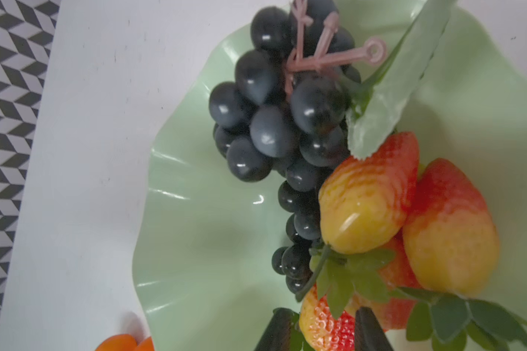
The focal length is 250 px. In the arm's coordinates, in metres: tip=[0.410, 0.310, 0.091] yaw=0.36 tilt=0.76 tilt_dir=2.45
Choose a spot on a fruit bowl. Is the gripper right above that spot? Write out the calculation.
Fruit bowl: pixel (186, 238)
Going straight down, the gripper lands at: (321, 308)
Offset right in the picture ≈ -0.110 m
Offset up in the picture ≈ 0.023 m
Picture right, in the arm's axes = (cos(yaw), sin(yaw)) = (cos(0.36), sin(0.36)) = (0.936, 0.352)
Picture up, in the arm's axes = (-sin(yaw), cos(yaw)) = (-0.352, 0.936)
Move = offset right × picture right + offset up × picture up = -0.110 × (0.936, 0.352) + 0.023 × (-0.352, 0.936) = (-0.111, -0.017) m
New position = tip + move = (0.410, 0.310) + (-0.111, -0.017) = (0.299, 0.293) m
Distance to move = √((-0.111)² + (-0.017)²) = 0.112 m
Lined up (within 0.02 m)? 0.112 ≥ 0.02, so no
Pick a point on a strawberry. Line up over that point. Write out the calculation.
Strawberry: pixel (326, 335)
Going straight down, the gripper lands at: (321, 308)
Offset right in the picture ≈ -0.006 m (measured in the arm's xy plane; from this camera angle, the point appears right of the landing spot)
Offset up in the picture ≈ -0.019 m
Picture right, in the arm's axes = (cos(yaw), sin(yaw)) = (cos(0.36), sin(0.36)) = (0.936, 0.352)
Picture up, in the arm's axes = (-sin(yaw), cos(yaw)) = (-0.352, 0.936)
Move = offset right × picture right + offset up × picture up = -0.006 × (0.936, 0.352) + (-0.019) × (-0.352, 0.936) = (0.001, -0.020) m
New position = tip + move = (0.410, 0.310) + (0.001, -0.020) = (0.411, 0.290) m
Distance to move = √(0.001² + (-0.020)²) = 0.02002 m
Lined up before moving (within 0.02 m)? 0.02002 ≥ 0.02, so no
